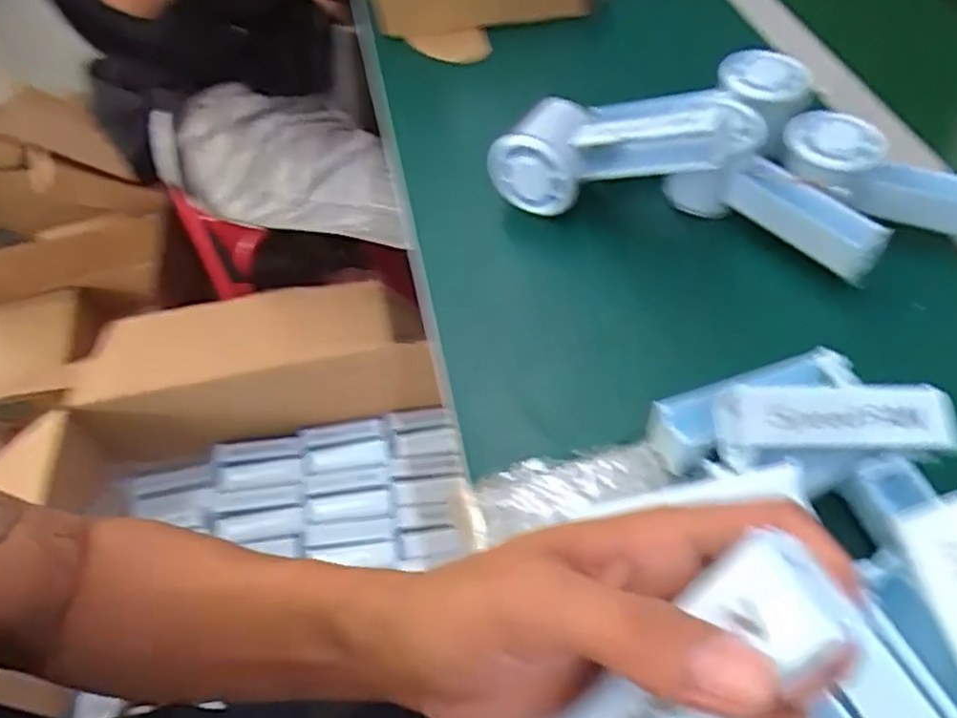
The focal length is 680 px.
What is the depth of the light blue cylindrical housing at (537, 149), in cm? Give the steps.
Opposite edges: (548, 97), (548, 217)
True span ≈ 8.1 cm
Span in pixels = 217 - 97 = 120 px
Depth = focal length × true span / span in pixels = 680 × 8.1 / 120 = 45.9 cm
